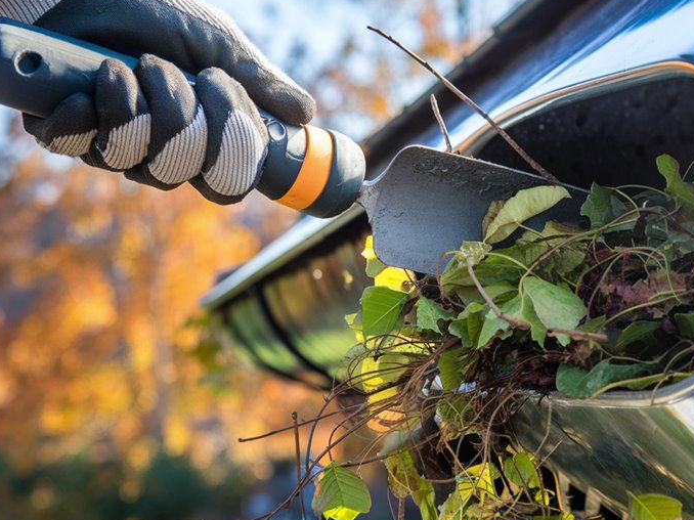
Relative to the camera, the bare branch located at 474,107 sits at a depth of 0.72 meters.
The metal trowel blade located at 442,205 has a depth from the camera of 0.74 meters.
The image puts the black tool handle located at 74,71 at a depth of 0.66 meters.
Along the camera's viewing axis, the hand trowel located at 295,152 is 0.72 meters out.
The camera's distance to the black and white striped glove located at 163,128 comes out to 0.67 meters.
